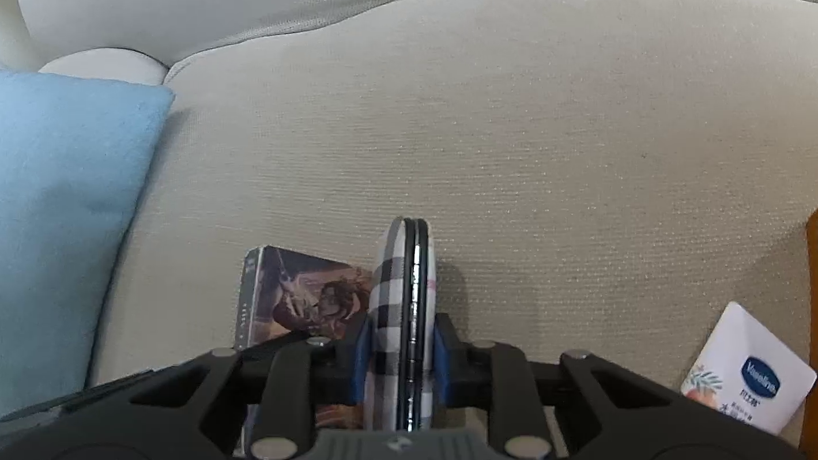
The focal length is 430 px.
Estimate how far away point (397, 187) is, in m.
0.216
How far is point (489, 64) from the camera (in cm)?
22.3
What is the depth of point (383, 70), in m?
0.250
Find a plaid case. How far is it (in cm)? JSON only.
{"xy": [397, 324], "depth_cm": 12.4}
